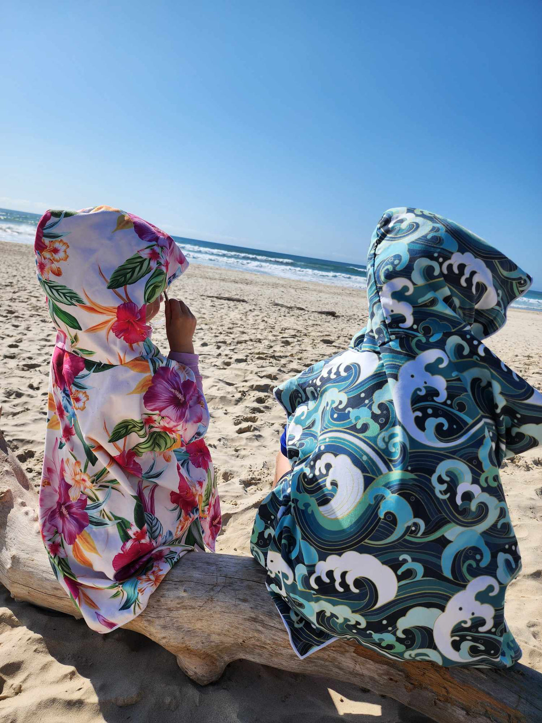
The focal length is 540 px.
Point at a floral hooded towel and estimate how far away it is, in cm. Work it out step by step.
Location: (119, 417)
Edge pixels: (101, 206), (133, 617)
Size in pixels = sqrt((133 - 101)**2 + (617 - 206)**2) = 412 px
Real size ~ 72.0 cm
Depth = focal length * real size / size in pixels = 540 * 72.0 / 412 = 94.4 cm
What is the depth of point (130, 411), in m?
0.911
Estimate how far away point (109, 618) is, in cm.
94.9
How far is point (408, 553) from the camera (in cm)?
75.3
